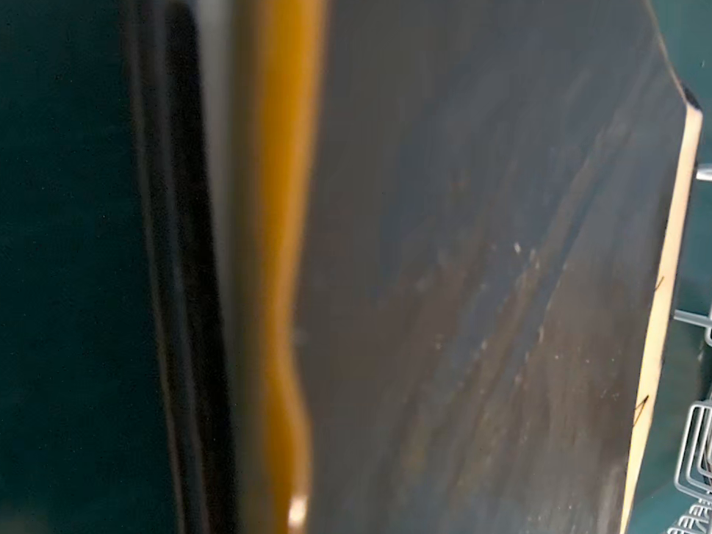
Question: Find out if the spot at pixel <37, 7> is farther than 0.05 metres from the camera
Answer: Yep

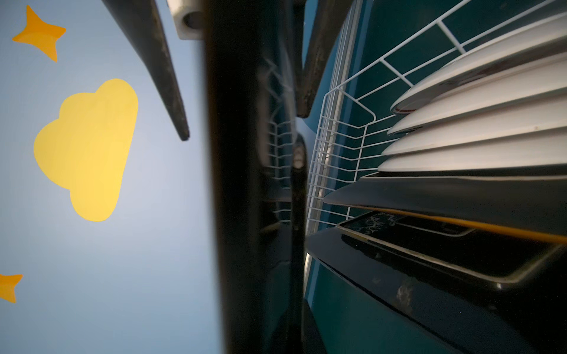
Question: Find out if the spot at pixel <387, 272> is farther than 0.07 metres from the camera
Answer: Yep

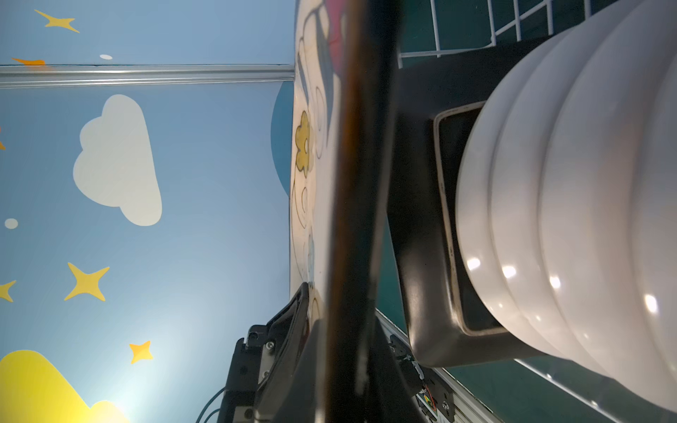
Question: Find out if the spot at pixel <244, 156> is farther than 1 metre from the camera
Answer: Nope

